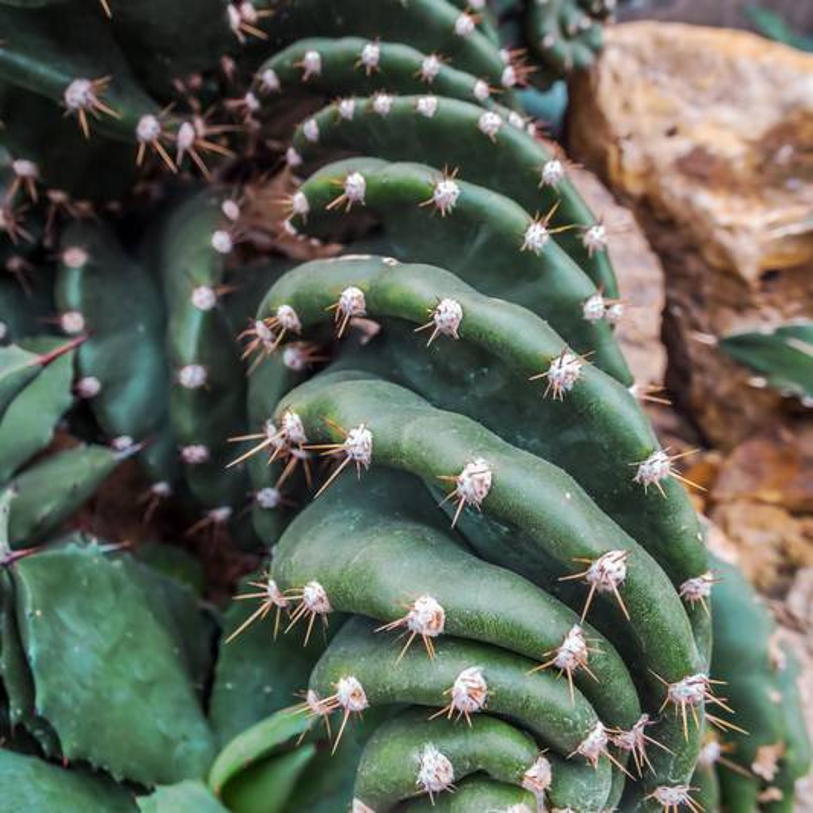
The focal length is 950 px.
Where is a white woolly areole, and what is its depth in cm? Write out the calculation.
Position in the image: (435, 771)
Endpoints: (430, 745), (437, 792)
Size in the image = √((437 − 430)² + (792 − 745)²) = 48 px
Physical size ≈ 1.1 cm
Depth = focal length × physical size / size in the image = 950 × 1.1 / 48 = 21.8 cm
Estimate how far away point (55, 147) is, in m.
0.33
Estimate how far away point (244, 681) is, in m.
0.31
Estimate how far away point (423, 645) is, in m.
0.23
